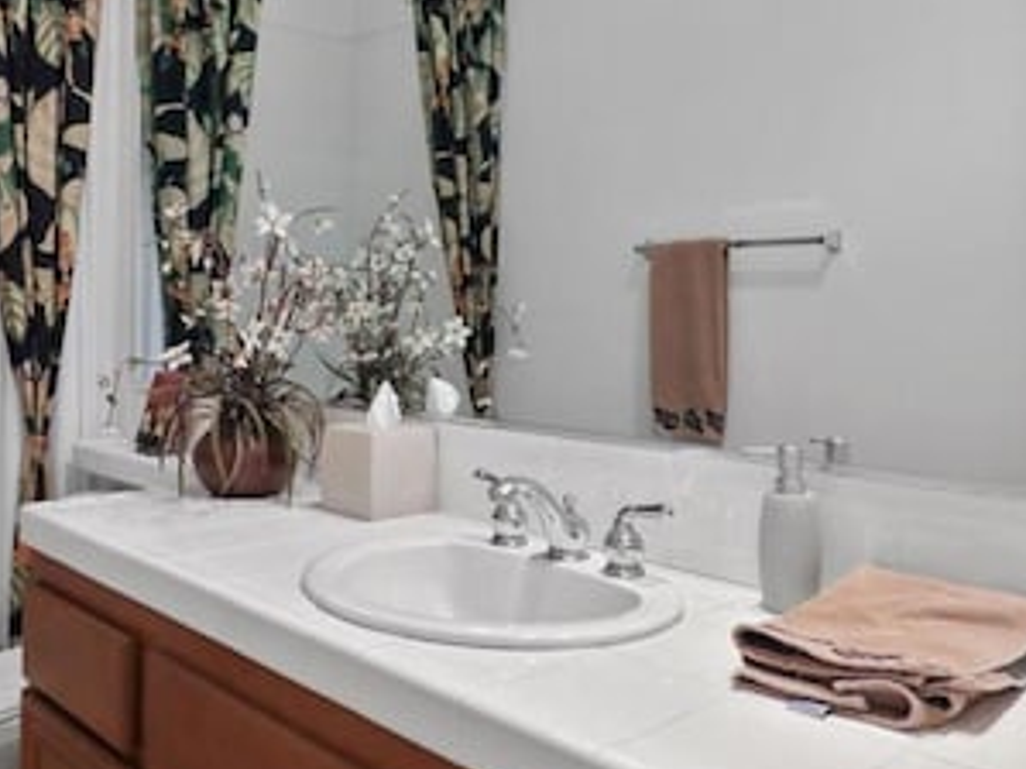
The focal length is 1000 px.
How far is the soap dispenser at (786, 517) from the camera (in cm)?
110.1
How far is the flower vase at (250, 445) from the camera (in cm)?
173.8
